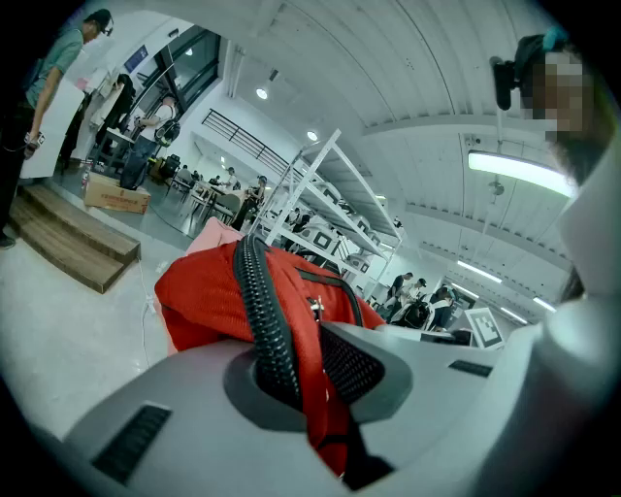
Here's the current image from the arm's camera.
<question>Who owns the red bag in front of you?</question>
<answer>I can't tell from the photo who owns the red bag.</answer>
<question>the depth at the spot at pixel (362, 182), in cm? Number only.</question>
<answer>135</answer>
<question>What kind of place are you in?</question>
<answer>A large indoor workspace</answer>
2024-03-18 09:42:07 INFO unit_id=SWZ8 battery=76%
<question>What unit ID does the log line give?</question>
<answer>SWZ8</answer>
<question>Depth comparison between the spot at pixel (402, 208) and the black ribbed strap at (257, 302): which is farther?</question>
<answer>spot at pixel (402, 208)</answer>
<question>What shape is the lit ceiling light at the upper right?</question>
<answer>It is a long, narrow bar with a slight curve in this view.</answer>
